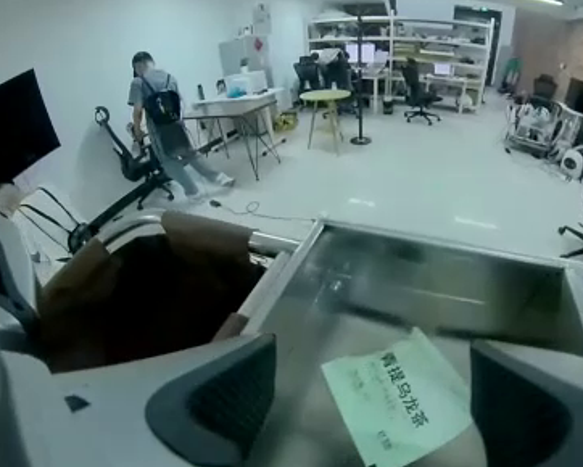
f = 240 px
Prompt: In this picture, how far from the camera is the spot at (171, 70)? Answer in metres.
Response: 2.763 metres

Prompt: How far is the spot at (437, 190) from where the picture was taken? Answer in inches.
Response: 76.4 inches

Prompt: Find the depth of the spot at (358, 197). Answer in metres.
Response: 2.107 metres

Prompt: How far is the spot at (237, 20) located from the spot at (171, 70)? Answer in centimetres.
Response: 135.3 centimetres

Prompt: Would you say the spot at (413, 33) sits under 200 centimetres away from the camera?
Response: no

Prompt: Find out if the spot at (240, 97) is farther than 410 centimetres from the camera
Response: no

